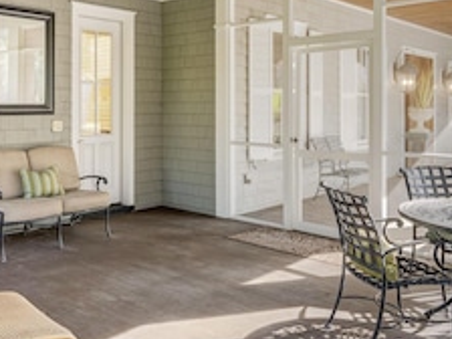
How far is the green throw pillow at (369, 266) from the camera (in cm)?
317.6
